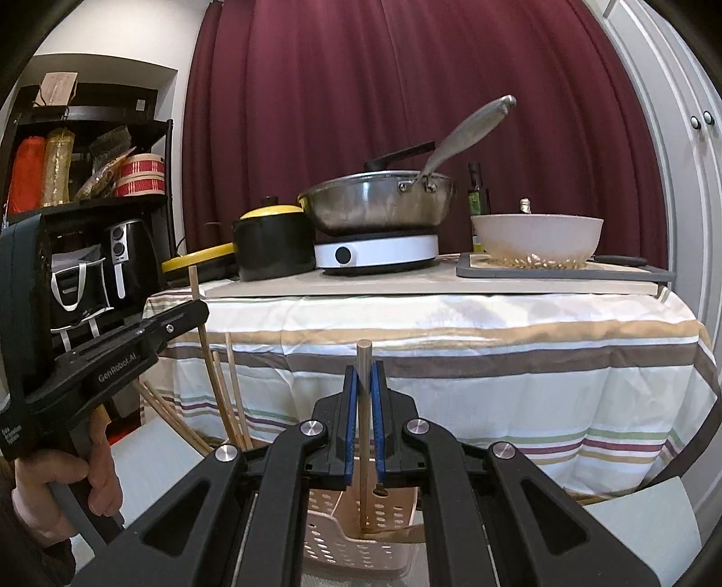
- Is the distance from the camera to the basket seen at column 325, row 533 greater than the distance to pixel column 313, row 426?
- yes
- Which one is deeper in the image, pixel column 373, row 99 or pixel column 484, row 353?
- Pixel column 373, row 99.
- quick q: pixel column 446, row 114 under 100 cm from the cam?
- yes
